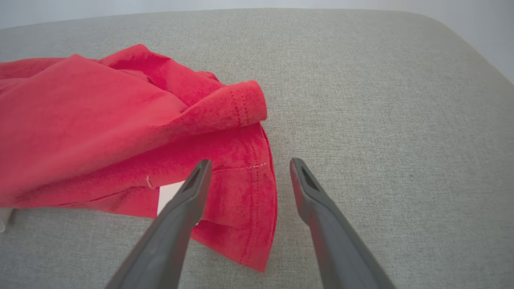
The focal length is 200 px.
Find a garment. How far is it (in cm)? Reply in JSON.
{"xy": [115, 121], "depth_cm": 14.4}
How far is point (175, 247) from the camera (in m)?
0.07
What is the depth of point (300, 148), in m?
0.17
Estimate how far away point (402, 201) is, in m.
0.15
